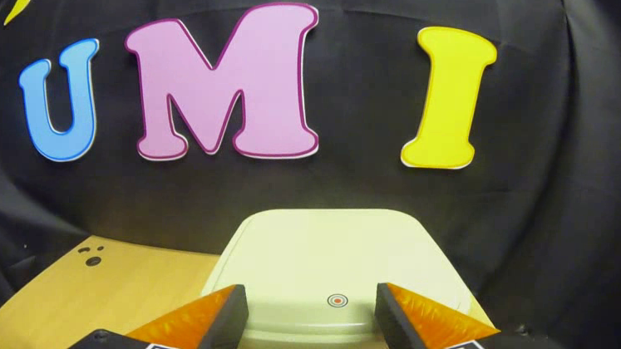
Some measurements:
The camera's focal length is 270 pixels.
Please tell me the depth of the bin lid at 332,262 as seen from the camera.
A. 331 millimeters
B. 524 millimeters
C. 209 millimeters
C
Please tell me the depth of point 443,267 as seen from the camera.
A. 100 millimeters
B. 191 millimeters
B
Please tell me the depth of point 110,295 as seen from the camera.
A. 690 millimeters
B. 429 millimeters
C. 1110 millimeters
B
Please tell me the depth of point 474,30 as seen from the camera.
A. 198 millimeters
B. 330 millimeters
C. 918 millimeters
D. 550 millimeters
B
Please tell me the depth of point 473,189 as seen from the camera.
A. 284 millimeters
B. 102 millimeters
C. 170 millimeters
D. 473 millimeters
D
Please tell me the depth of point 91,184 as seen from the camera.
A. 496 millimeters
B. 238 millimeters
A
